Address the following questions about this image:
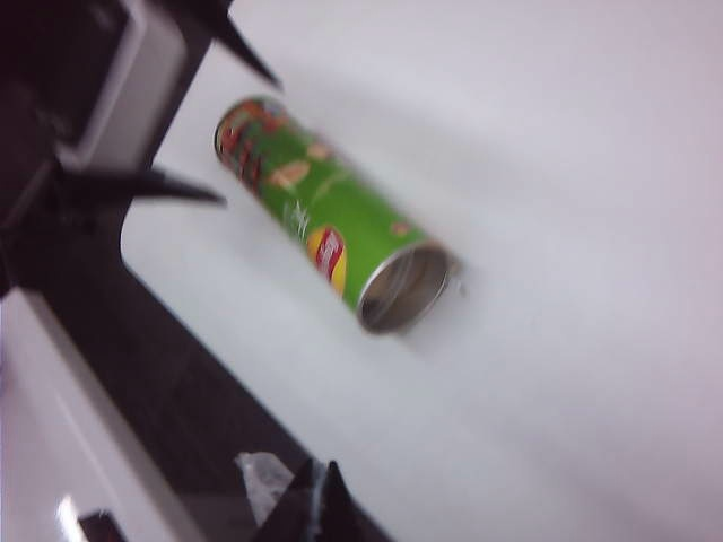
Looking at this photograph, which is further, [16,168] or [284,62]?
[16,168]

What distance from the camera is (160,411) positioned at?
4.935 feet

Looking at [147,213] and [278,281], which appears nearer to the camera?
[278,281]

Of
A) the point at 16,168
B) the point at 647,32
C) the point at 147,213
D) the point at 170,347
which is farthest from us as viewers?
the point at 16,168

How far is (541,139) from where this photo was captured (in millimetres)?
324

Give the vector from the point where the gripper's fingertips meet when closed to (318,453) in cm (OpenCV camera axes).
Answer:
(-2.6, 9.2, 26.5)

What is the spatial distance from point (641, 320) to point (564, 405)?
60 millimetres

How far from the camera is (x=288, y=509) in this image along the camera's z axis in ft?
0.267

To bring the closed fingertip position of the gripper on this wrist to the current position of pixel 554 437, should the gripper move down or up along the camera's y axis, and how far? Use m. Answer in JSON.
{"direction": "down", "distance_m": 0.053}

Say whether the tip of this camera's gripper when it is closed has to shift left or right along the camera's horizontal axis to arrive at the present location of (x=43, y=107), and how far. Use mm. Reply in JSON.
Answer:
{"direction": "left", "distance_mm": 137}

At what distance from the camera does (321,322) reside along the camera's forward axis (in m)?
0.390

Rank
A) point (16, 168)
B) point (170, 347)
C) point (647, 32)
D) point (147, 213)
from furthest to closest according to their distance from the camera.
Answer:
point (16, 168), point (170, 347), point (147, 213), point (647, 32)

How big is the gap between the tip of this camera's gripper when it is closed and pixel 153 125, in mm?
180

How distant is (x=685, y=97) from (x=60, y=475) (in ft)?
1.636

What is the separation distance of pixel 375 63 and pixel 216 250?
0.727 ft

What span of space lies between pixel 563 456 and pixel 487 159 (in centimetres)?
18.7

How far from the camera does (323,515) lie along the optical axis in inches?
3.17

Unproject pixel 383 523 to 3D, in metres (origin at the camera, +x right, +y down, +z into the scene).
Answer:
(0.010, 0.157, 0.320)

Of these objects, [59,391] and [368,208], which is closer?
[368,208]

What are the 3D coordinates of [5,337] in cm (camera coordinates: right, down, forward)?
(-34.6, 6.4, 49.0)

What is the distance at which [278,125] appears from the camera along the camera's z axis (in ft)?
1.193

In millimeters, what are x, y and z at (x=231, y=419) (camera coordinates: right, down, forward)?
(-355, 389, 1334)

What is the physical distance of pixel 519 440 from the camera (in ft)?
0.937

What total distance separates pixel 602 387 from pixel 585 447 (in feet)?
0.105

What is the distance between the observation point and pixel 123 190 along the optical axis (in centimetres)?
28.8

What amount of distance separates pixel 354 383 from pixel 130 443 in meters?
0.171

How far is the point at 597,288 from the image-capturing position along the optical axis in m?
0.282
